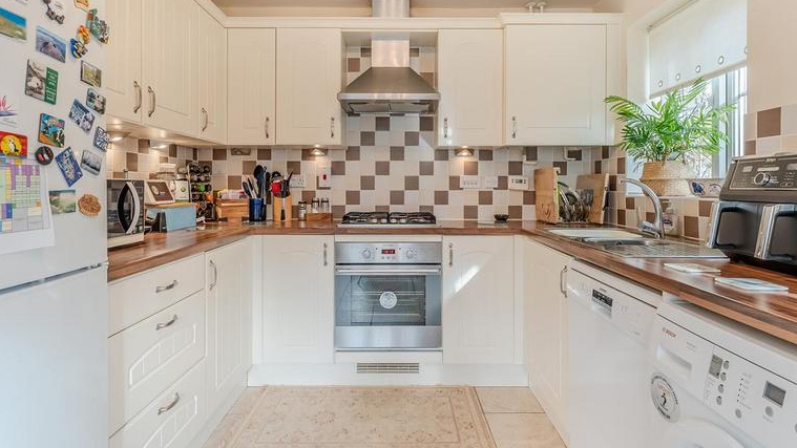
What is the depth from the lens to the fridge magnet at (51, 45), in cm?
94.0
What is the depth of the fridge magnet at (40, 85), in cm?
91.4
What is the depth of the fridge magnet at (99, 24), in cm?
111.7
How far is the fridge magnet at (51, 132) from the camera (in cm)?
93.7
